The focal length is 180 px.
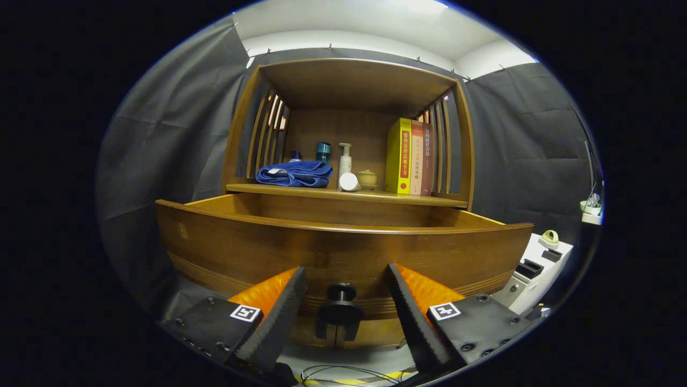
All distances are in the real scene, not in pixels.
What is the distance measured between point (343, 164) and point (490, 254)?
0.619m

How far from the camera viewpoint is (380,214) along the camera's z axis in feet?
1.480

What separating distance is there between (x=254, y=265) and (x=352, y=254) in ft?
0.335

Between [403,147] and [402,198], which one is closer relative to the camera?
[402,198]

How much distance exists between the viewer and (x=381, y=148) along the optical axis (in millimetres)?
741

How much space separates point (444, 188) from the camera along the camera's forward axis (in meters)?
0.474

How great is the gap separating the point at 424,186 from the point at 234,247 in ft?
1.877

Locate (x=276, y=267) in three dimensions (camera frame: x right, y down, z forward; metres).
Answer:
(-0.071, 0.075, 0.151)

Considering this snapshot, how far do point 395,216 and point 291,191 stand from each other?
27.2cm

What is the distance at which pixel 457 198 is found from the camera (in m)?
0.404

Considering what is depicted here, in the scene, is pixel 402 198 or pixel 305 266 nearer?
pixel 305 266

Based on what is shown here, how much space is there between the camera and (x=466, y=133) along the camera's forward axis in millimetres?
347

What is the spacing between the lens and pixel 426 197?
41.4 cm

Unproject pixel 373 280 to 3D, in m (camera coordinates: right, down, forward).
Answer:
(0.025, 0.089, 0.155)

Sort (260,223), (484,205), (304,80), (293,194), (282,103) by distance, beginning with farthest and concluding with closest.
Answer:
(484,205) > (282,103) > (304,80) > (293,194) > (260,223)

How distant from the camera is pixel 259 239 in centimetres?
14.6

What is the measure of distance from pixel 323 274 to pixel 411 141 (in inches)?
21.79

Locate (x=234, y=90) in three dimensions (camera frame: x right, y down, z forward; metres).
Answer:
(-0.903, -0.995, 0.884)

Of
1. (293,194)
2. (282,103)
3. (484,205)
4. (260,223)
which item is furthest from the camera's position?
(484,205)

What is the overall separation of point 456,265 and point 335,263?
0.135 m

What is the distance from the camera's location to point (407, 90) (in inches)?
18.68

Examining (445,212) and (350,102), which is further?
(350,102)

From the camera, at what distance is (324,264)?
151 millimetres
